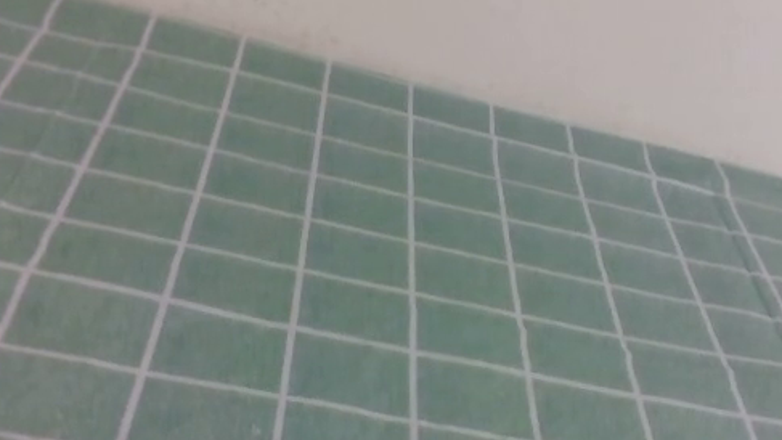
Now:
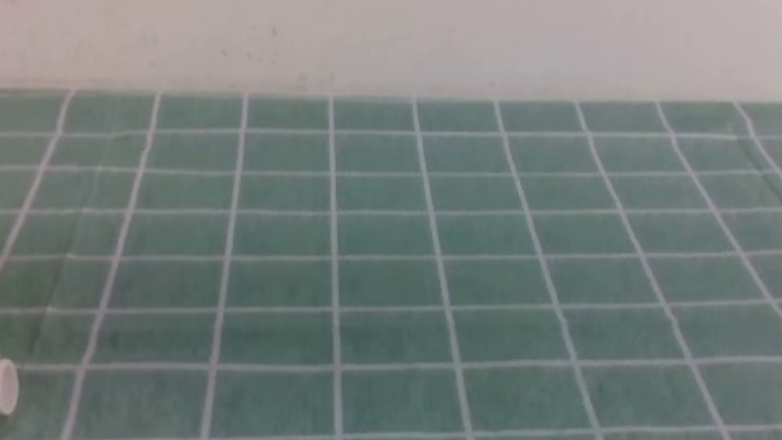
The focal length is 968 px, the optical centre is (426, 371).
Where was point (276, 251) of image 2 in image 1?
[250, 199]
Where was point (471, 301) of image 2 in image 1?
[436, 291]
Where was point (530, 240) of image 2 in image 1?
[503, 245]
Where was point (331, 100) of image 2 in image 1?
[329, 63]
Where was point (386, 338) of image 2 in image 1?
[346, 309]
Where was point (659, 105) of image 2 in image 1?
[645, 146]
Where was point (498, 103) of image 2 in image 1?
[493, 107]
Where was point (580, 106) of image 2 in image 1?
[571, 129]
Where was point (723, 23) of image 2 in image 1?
[722, 81]
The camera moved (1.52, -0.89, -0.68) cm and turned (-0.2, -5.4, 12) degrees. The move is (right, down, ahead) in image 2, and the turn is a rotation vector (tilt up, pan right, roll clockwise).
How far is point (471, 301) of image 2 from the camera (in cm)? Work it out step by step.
In image 1: (436, 291)
Lens distortion: small
With the camera's turn undone = (436, 291) rotated by (0.2, 5.4, -12) degrees = (510, 277)
Disparity in x = 510 - 471 = 39 px
Pixels from centre = 510 - 426 = 84 px
Depth = (focal length * move right - pixels from centre * move ahead) / disparity = (968 * 1.52 - 84 * (-0.68)) / 39 = (1471.36 - (-57.12)) / 39 = 1528.48 / 39 = 39.2 cm
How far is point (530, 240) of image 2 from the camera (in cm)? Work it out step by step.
In image 1: (503, 245)
Lens distortion: small
With the camera's turn undone = (503, 245) rotated by (0.2, 5.4, -12) degrees = (566, 217)
Disparity in x = 566 - 530 = 36 px
Pixels from centre = 566 - 426 = 140 px
Depth = (focal length * move right - pixels from centre * move ahead) / disparity = (968 * 1.52 - 140 * (-0.68)) / 36 = (1471.36 - (-95.2)) / 36 = 1566.56 / 36 = 43.5 cm
